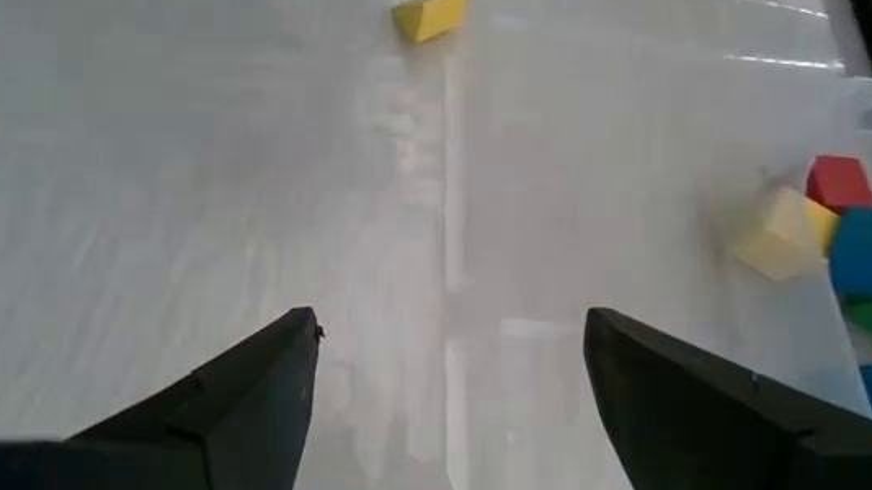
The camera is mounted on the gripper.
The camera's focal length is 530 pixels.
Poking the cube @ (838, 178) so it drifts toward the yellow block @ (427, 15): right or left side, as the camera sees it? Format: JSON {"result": "right"}
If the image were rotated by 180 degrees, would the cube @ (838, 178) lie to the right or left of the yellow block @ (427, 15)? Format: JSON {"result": "left"}
